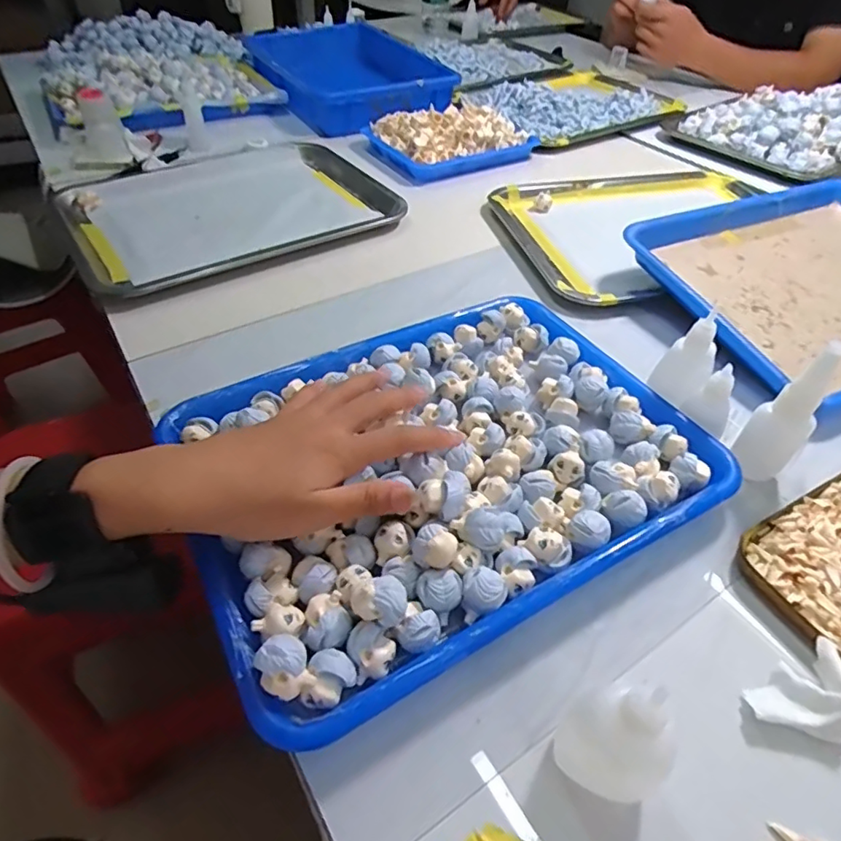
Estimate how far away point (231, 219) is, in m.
0.64
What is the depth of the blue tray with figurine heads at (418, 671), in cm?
36.6
